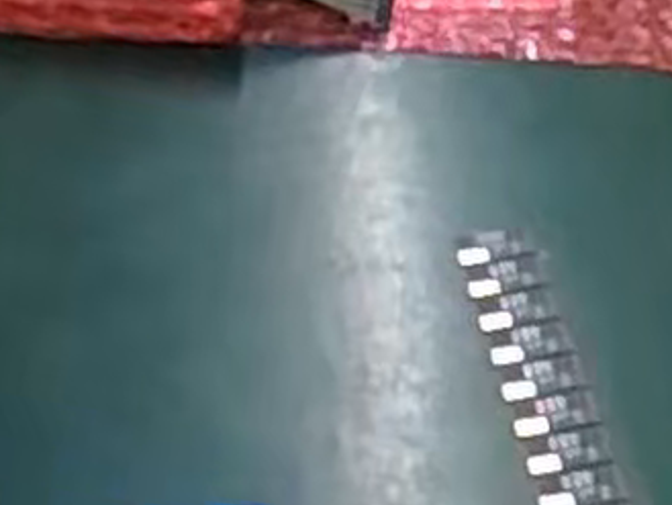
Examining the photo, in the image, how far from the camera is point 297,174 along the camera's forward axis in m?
0.410

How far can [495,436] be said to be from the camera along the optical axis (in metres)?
0.363

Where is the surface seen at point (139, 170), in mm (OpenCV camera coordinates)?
(-53, -22, 413)

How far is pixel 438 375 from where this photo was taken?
0.373 metres

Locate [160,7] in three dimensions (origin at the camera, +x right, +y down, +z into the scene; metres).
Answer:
(-0.048, -0.067, 0.421)

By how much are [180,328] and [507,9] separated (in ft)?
0.443

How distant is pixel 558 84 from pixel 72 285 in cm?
14.4

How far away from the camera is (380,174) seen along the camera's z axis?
1.340 feet

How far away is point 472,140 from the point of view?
415 millimetres

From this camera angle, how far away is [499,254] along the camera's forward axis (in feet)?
1.279

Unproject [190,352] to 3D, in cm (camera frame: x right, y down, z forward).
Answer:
(-3.6, 2.4, 38.0)

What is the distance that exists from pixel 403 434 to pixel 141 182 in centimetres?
10.2

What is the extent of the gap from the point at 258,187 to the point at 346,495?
0.301 ft

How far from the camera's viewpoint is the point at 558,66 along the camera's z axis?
0.431m

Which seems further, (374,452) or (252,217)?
(252,217)

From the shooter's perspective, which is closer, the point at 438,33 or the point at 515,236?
the point at 515,236

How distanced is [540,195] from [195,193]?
0.091 m

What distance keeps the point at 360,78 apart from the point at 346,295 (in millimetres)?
73

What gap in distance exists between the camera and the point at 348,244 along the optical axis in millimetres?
396

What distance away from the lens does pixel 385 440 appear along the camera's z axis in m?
0.363
